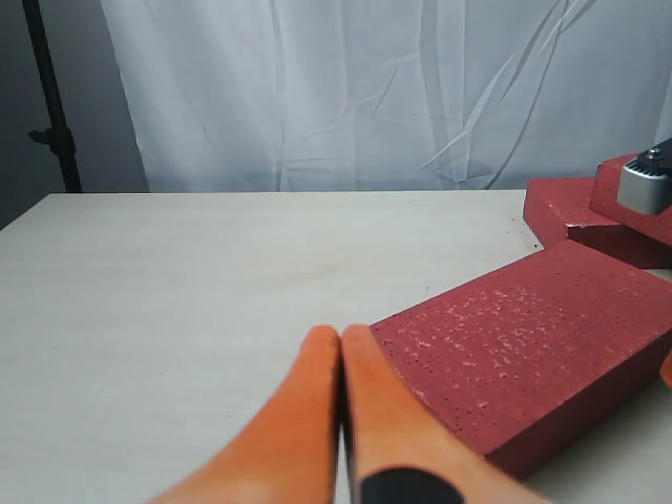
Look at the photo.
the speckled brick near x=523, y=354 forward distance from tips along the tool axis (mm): 182
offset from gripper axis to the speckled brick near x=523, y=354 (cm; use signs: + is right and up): [+11.9, -12.0]
